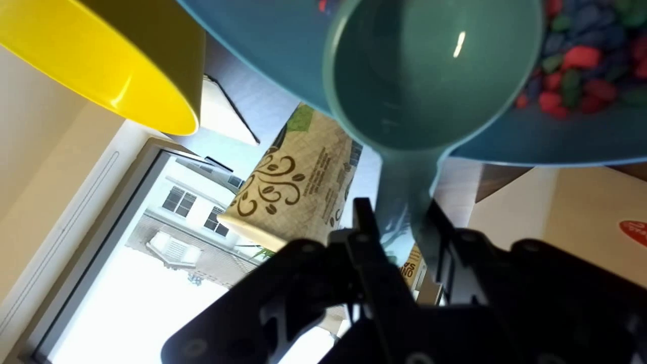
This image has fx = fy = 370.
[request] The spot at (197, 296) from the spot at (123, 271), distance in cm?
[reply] about 36 centimeters
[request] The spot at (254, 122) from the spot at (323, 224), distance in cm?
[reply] about 19 centimeters
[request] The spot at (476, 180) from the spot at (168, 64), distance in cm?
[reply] about 25 centimeters
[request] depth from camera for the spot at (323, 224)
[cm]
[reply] about 25 centimeters
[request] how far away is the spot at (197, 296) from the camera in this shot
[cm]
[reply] about 182 centimeters
